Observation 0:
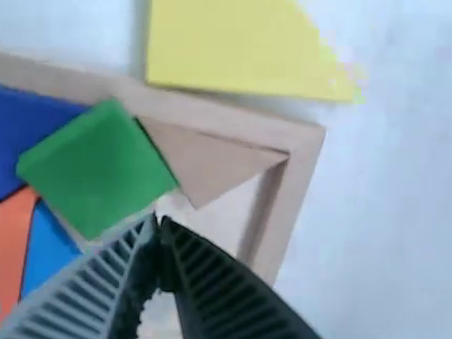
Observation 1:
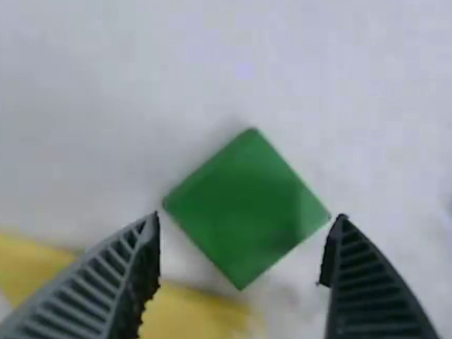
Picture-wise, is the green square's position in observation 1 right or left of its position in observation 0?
right
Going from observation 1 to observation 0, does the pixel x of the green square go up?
no
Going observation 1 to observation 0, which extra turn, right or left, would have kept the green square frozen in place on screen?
left
